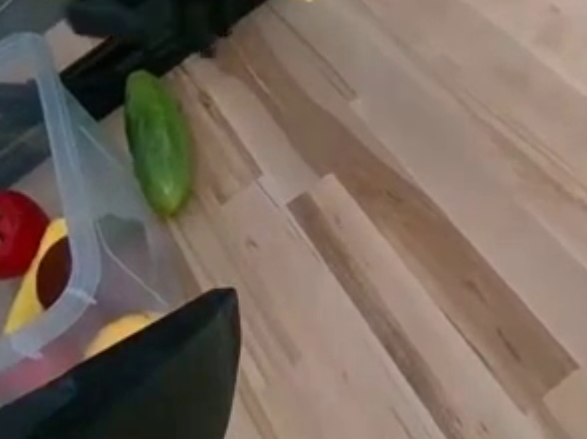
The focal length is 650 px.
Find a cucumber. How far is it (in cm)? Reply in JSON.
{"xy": [157, 131], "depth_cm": 53.4}
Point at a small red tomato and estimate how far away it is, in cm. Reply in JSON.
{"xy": [1, 225], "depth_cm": 50.0}
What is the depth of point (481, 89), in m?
0.50
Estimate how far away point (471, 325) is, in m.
0.41
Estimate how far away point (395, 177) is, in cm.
48.5
